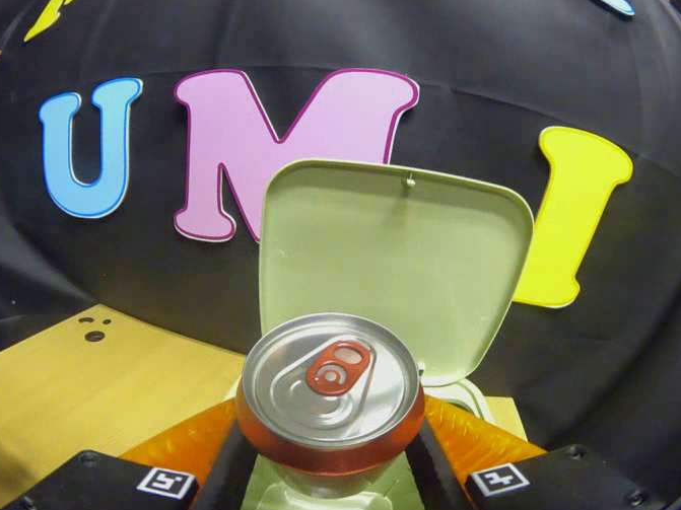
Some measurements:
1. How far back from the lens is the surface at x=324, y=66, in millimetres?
The surface at x=324, y=66 sits about 354 millimetres away.
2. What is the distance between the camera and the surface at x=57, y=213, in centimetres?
Looks like 54 centimetres.
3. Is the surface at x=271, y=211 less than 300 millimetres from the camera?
Yes.
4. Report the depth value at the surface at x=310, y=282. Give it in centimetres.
I'd estimate 22 centimetres.
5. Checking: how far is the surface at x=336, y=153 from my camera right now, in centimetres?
Somewhere near 40 centimetres.
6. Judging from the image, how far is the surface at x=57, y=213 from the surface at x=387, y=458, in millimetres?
Best guess: 835 millimetres.
